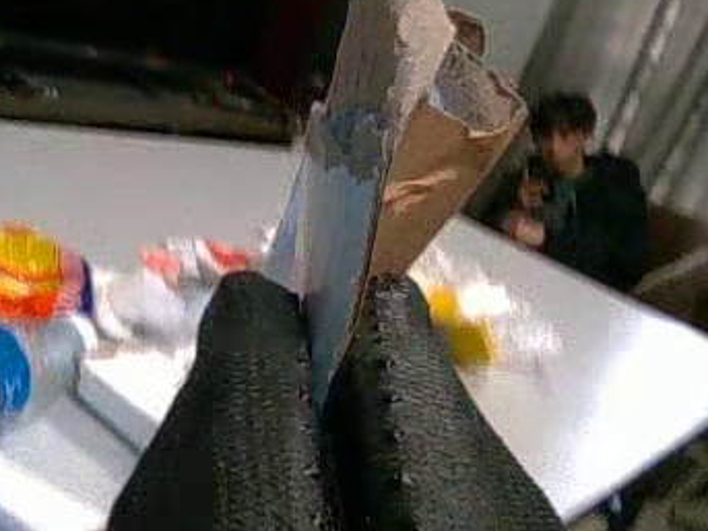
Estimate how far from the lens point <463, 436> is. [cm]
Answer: 6.8 centimeters
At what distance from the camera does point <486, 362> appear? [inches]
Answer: 26.8 inches
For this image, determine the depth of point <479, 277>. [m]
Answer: 0.771 meters
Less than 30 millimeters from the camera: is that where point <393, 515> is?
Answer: No
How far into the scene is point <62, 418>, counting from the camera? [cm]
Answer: 40.4 centimeters
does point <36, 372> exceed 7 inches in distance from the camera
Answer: Yes
